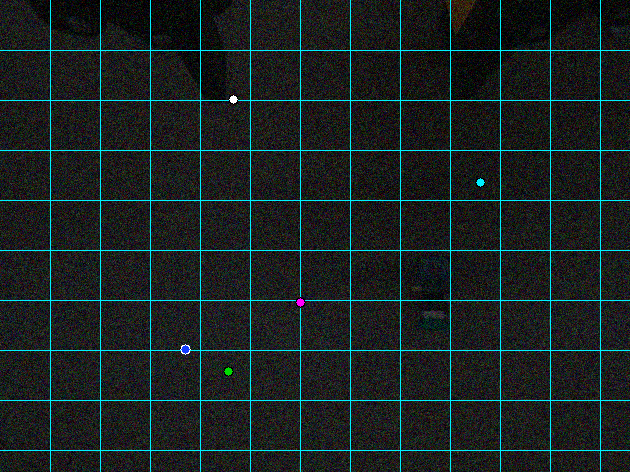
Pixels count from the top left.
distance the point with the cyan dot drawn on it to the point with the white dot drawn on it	31.7 cm.
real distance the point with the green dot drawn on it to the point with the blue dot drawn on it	5.3 cm.
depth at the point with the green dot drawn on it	40.7 cm.
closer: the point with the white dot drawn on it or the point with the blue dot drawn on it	The point with the blue dot drawn on it.
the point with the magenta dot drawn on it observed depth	42.2 cm.
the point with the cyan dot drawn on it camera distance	44.9 cm.
